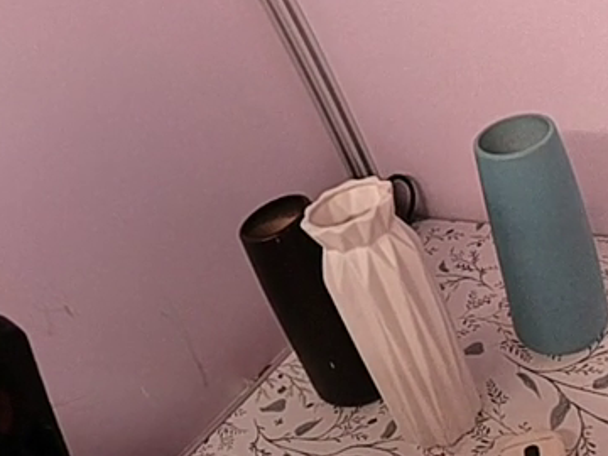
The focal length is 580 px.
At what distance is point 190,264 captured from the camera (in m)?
0.69

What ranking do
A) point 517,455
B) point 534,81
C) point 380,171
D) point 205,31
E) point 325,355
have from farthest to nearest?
point 380,171, point 205,31, point 534,81, point 325,355, point 517,455

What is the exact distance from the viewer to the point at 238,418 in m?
0.63

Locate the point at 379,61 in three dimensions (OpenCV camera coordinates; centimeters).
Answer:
(9.6, -20.9, 70.4)

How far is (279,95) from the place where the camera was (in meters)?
0.76

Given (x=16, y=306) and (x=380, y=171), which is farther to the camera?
(x=380, y=171)

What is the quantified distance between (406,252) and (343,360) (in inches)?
6.81

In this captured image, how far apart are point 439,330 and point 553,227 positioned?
0.12 meters

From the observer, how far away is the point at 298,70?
0.77 metres

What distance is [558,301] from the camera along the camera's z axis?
1.543 feet

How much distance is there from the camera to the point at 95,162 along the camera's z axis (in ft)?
1.98

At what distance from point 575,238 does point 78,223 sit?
492 mm

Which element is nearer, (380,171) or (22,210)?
(22,210)

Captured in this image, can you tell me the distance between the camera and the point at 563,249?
445 millimetres

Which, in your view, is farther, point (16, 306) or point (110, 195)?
point (110, 195)

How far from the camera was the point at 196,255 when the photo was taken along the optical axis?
2.269 feet

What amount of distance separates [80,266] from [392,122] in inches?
17.13

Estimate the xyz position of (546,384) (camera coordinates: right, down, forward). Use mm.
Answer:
(225, 138, 486)

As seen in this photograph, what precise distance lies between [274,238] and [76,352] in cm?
28.4

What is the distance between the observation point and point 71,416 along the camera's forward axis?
594 millimetres

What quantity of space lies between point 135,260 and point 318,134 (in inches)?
12.45

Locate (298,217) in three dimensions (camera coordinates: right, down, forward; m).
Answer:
(-0.005, -0.009, 0.484)

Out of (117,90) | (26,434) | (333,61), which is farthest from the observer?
(333,61)
